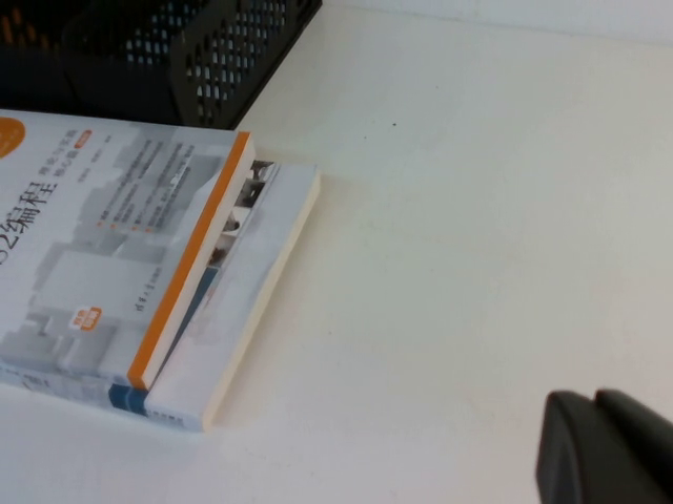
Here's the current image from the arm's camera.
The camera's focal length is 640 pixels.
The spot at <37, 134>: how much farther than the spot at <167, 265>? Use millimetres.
78 millimetres.
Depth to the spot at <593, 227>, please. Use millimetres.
415 millimetres.
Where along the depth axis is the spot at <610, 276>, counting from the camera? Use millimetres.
390 millimetres.
